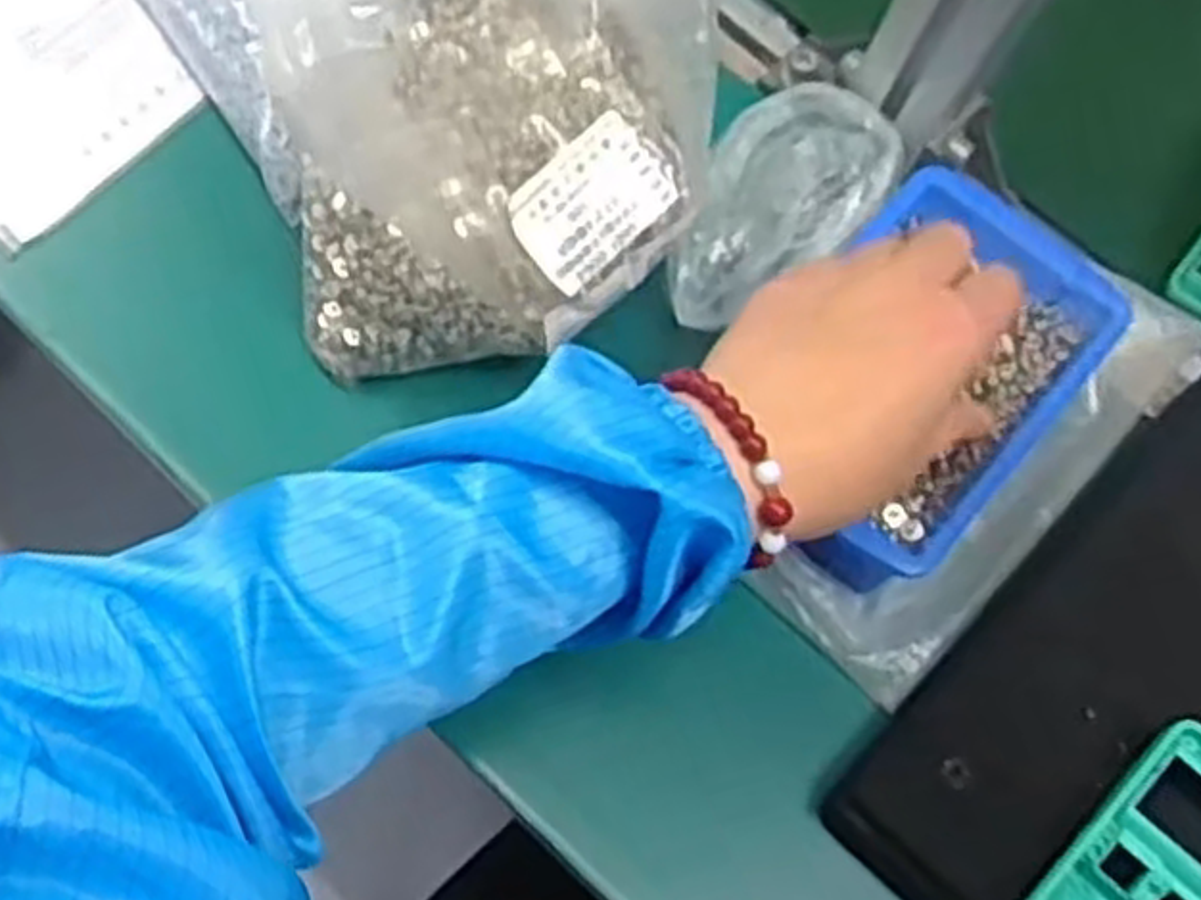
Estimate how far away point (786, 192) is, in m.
0.500
